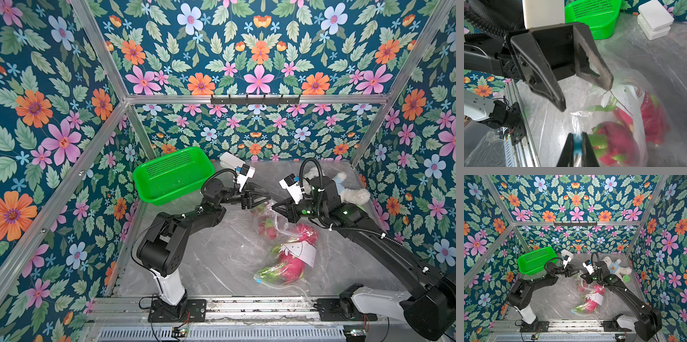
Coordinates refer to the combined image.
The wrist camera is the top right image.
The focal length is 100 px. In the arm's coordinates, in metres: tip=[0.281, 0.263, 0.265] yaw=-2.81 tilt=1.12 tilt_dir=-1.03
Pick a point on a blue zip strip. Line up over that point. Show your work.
Blue zip strip: at (577, 148)
Going straight down, the gripper lands at: (609, 151)
Gap right in the image ≈ 0.009 m (measured parallel to the ground, though from here the point appears left of the landing spot)
Gap up in the image ≈ -0.008 m (measured parallel to the ground, though from here the point appears above the landing spot)
Image right, in the arm's axes = (cos(yaw), sin(yaw)) = (cos(-2.81), sin(-2.81)) = (-0.946, -0.326)
Image up, in the arm's axes = (-sin(yaw), cos(yaw)) = (0.326, -0.946)
Move = gap right · image right + gap up · image up = 0.009 · (-0.946, -0.326) + (-0.008) · (0.326, -0.946) = (-0.011, 0.005) m
Goal = tip + move = (0.281, 0.263) + (-0.011, 0.005) = (0.270, 0.268) m
Length of the move = √((-0.011)² + 0.005²) = 0.012 m
Lined up before moving (within 0.02 m)? 0.012 < 0.02, so yes
